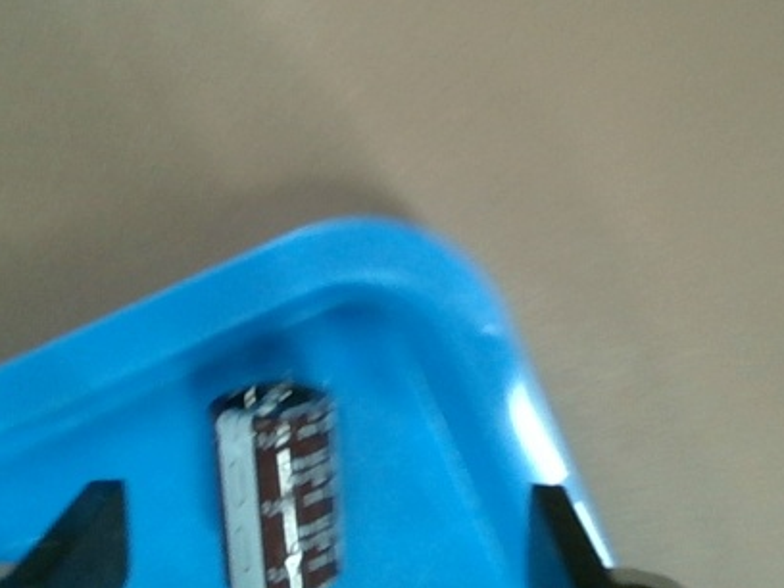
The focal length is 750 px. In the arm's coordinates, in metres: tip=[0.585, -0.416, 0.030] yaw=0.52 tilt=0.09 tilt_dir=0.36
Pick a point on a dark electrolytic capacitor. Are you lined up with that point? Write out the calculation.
Dark electrolytic capacitor: pixel (275, 425)
Going straight down, the gripper lands at: (323, 489)
Gap right in the image: about -0.011 m
Gap up in the image: about 0.019 m
Image right, in the arm's axes = (cos(yaw), sin(yaw)) = (cos(0.52), sin(0.52)) = (0.868, 0.497)
Image up, in the arm's axes = (-sin(yaw), cos(yaw)) = (-0.497, 0.868)
Move = gap right * image right + gap up * image up = -0.011 * (0.868, 0.497) + 0.019 * (-0.497, 0.868) = (-0.019, 0.011) m
Goal = tip + move = (0.585, -0.416) + (-0.019, 0.011) = (0.566, -0.405) m
Distance to move = sqrt((-0.019)^2 + 0.011^2) = 0.022 m
Lined up (within 0.02 m)? 0.022 >= 0.02, so no
